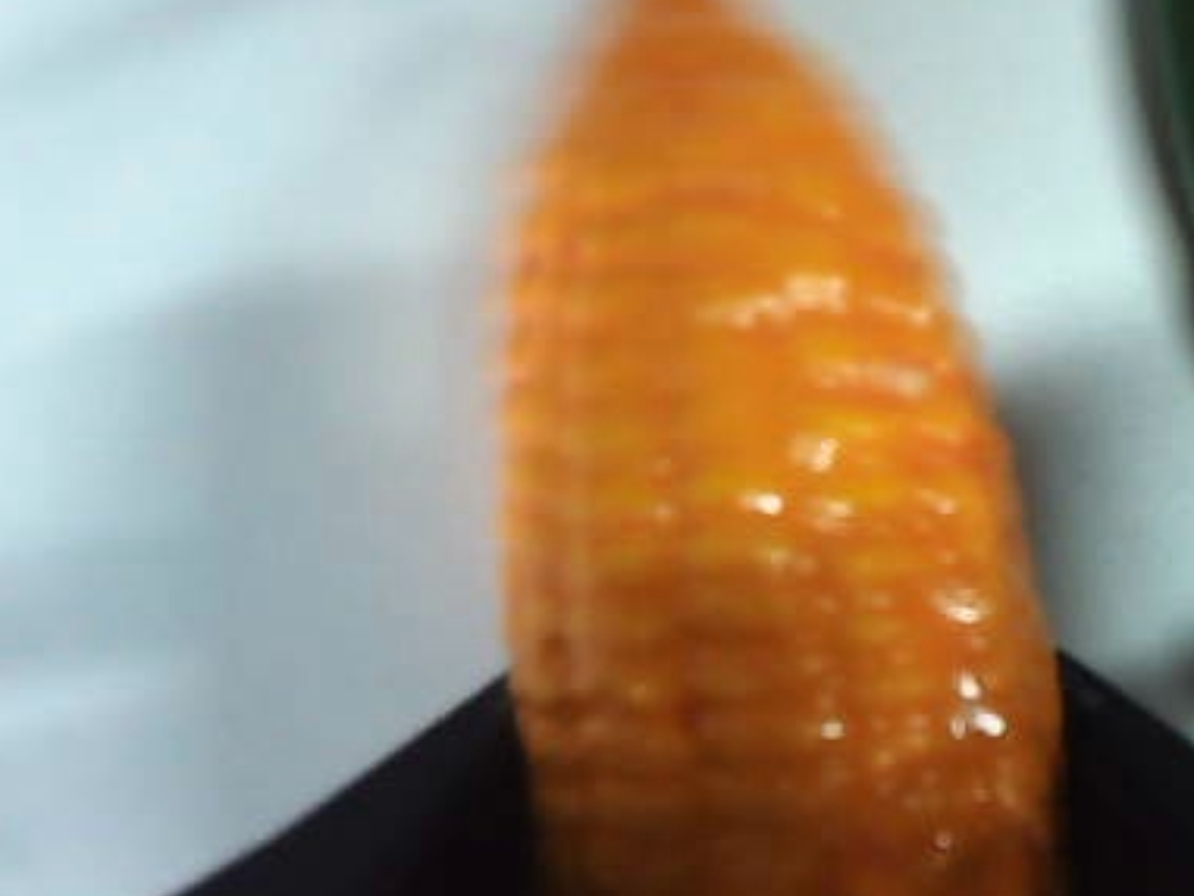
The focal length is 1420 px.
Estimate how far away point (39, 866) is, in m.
0.143
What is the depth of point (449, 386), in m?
0.142
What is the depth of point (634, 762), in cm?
9.8
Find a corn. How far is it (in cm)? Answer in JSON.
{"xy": [772, 603], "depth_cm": 9.7}
